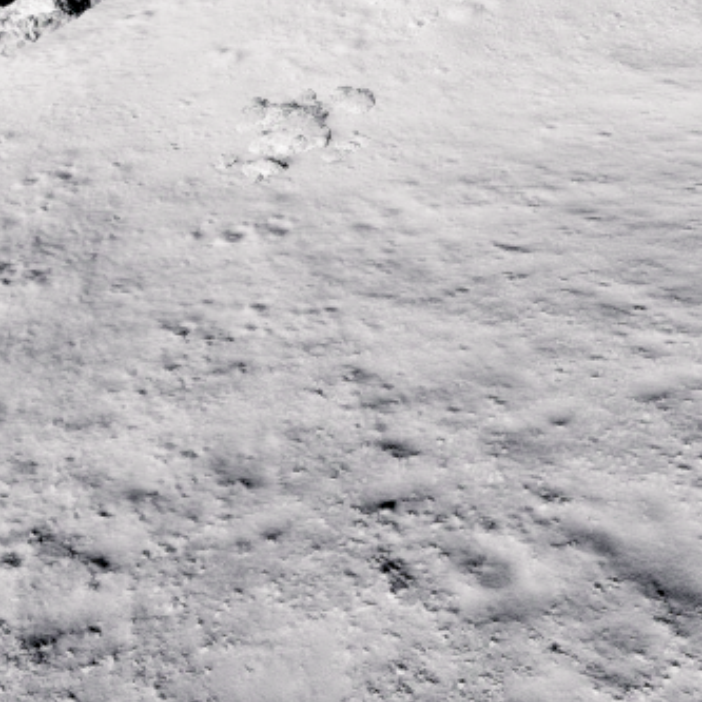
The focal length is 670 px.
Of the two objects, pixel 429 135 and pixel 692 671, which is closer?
pixel 692 671

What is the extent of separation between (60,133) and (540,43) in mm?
16946

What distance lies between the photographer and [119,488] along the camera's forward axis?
34.5 ft

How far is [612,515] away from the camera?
7827 mm

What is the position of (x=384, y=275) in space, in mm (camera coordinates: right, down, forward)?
(750, -1628, 13928)

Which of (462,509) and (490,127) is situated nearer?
(462,509)

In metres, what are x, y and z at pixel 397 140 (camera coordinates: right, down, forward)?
(1.40, -6.21, 19.20)

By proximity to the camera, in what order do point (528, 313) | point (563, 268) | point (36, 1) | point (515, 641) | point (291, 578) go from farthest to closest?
1. point (36, 1)
2. point (563, 268)
3. point (528, 313)
4. point (291, 578)
5. point (515, 641)

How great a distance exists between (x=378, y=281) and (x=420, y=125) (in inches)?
315

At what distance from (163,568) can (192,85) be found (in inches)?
802

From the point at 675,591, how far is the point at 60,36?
35.5 m

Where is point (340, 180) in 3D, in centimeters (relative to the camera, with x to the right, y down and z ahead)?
(-23, -470, 1811)

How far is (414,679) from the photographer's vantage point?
690cm

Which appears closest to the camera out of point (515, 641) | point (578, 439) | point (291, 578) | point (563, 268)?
point (515, 641)

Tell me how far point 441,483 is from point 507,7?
2082 centimetres

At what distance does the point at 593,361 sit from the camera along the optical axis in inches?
402

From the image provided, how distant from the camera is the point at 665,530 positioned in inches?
294

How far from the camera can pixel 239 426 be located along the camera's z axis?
11020mm

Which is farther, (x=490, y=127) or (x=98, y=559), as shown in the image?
(x=490, y=127)

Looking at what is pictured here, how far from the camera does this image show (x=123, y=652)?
8112 mm

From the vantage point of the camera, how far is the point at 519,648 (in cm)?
686

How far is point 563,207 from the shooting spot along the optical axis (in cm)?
1456

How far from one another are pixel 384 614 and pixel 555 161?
1277 centimetres
